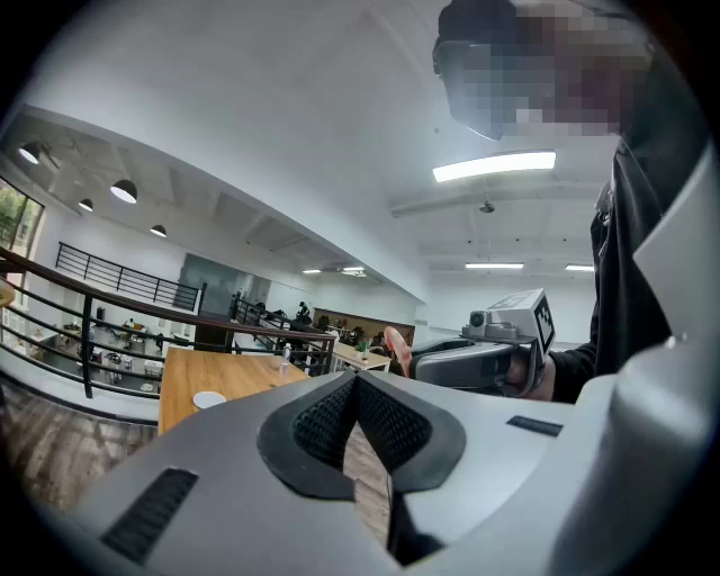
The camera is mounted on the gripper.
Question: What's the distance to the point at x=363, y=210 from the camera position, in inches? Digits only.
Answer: 87.1

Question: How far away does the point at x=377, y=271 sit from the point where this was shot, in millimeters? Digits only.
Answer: 2454

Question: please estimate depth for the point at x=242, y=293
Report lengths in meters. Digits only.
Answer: 5.318

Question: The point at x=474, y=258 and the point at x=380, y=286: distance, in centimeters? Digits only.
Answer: 277.6

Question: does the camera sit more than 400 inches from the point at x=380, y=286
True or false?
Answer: False.

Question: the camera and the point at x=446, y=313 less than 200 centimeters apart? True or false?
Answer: False.

